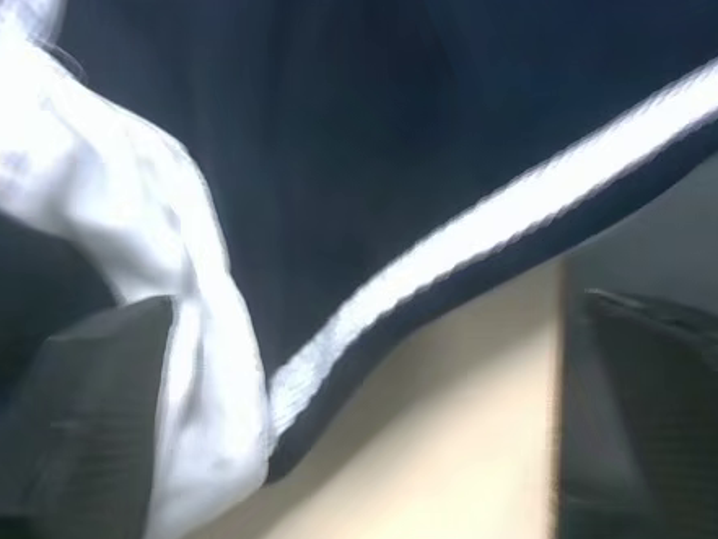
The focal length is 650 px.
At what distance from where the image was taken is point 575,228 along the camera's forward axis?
0.449 ft

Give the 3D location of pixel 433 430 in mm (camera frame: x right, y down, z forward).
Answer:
(19, 41, 163)

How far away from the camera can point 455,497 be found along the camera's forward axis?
0.159 m

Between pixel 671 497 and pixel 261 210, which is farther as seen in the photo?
pixel 261 210

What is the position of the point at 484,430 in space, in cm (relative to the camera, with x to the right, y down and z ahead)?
(3.1, 4.1, 16.5)

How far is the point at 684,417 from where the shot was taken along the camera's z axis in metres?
0.080

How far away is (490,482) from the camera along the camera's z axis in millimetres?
161

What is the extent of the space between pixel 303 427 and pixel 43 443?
0.246 ft

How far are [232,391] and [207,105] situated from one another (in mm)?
66

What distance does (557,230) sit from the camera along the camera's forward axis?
0.137 m

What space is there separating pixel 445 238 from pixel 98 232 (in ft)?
0.226

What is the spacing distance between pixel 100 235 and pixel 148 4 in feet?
0.224

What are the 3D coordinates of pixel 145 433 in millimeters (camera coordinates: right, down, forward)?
(-29, 22, 85)

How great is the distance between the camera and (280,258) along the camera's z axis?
0.139 m

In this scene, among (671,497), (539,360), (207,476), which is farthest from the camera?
(539,360)

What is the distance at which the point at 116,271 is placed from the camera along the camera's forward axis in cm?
11.9

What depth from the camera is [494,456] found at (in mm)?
163

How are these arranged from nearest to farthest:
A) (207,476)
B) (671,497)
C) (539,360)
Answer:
(671,497), (207,476), (539,360)

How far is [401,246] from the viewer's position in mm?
139

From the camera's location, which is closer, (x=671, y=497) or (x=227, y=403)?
(x=671, y=497)

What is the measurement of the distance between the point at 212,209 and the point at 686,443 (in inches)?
3.77

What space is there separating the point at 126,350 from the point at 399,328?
0.223 ft

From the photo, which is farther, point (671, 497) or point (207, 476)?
point (207, 476)
